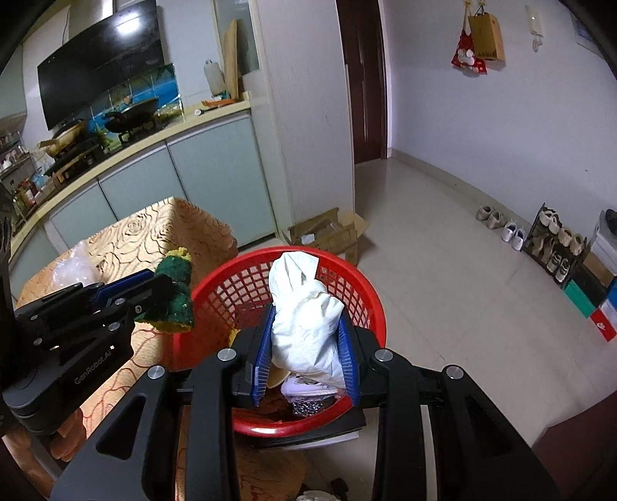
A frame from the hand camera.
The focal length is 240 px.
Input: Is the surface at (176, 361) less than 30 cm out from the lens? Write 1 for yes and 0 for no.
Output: 1
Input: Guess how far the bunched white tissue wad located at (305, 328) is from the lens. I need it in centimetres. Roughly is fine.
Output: 9 cm, roughly.
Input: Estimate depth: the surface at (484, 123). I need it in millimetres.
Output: 1075 mm, roughly.
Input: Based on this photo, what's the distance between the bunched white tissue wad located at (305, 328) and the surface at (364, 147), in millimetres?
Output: Roughly 2178 mm.
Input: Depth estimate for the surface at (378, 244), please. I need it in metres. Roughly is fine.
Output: 1.23 m or so.
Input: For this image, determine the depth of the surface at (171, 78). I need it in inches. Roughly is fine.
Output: Estimated at 37 in.
